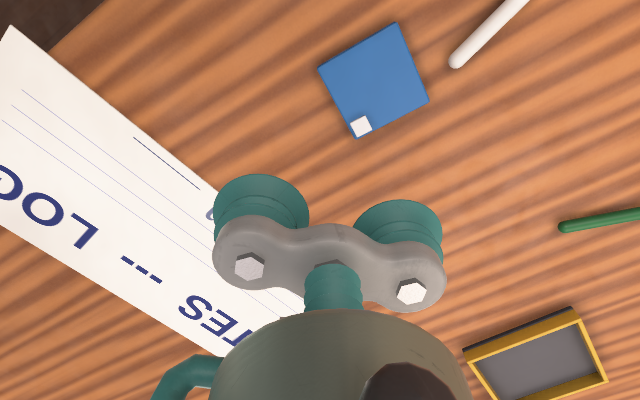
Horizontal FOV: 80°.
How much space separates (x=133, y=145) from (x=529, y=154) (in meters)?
0.34

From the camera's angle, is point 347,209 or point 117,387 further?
point 117,387

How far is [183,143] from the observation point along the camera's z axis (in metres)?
0.33

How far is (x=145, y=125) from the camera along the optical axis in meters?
0.32

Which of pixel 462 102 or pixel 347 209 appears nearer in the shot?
pixel 462 102

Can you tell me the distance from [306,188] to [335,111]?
0.250 ft

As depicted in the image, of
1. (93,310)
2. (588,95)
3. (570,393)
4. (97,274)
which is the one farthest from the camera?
(570,393)

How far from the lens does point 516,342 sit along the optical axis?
1.399 ft

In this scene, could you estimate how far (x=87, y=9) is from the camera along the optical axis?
36.96 inches

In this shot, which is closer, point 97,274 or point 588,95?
point 588,95

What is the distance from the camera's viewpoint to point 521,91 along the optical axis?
0.31 meters

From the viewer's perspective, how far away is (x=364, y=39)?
0.28 meters

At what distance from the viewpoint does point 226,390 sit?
6.2 centimetres

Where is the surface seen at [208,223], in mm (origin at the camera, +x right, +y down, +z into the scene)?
(-107, 23, 366)

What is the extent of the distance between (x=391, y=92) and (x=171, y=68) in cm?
17.2

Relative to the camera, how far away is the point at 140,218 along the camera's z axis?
0.36 meters

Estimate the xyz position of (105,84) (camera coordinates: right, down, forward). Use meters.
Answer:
(-0.170, -0.092, 0.303)

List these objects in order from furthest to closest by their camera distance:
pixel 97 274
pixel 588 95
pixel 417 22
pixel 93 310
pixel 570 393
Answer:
pixel 570 393
pixel 93 310
pixel 97 274
pixel 588 95
pixel 417 22

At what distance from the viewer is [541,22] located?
0.28 meters

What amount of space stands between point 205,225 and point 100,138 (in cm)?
11.6

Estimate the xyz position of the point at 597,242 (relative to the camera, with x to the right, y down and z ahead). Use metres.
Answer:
(0.277, 0.042, 0.381)

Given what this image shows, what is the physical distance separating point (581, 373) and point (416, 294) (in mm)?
504
